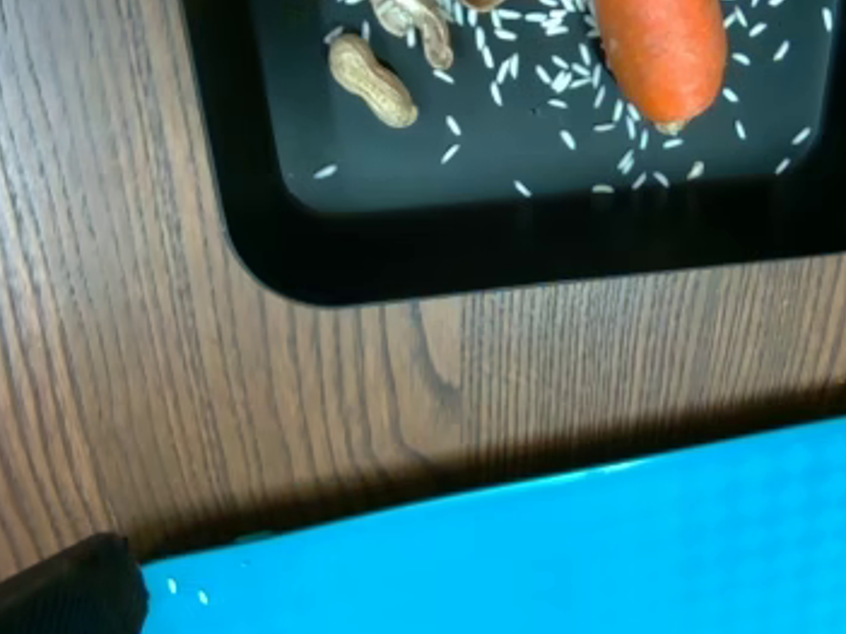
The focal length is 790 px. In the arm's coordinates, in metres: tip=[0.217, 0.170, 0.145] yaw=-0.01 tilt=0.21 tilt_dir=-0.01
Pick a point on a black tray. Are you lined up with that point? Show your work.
Black tray: at (408, 235)
Spot straight below the gripper: (405, 193)
Offset right in the picture: about 0.000 m
Offset up in the picture: about -0.010 m
Picture right, in the arm's axes = (cos(yaw), sin(yaw)) = (cos(-0.01), sin(-0.01)) = (1.000, -0.010)
Picture up, in the arm's axes = (-sin(yaw), cos(yaw)) = (0.010, 1.000)
Move = offset right * picture right + offset up * picture up = 0.000 * (1.000, -0.010) + (-0.010) * (0.010, 1.000) = (0.000, -0.010) m
Goal = tip + move = (0.217, 0.170) + (0.000, -0.010) = (0.217, 0.160) m
Length of the move = sqrt(0.000^2 + (-0.010)^2) = 0.010 m
Lined up (within 0.02 m)? 0.010 < 0.02, so yes
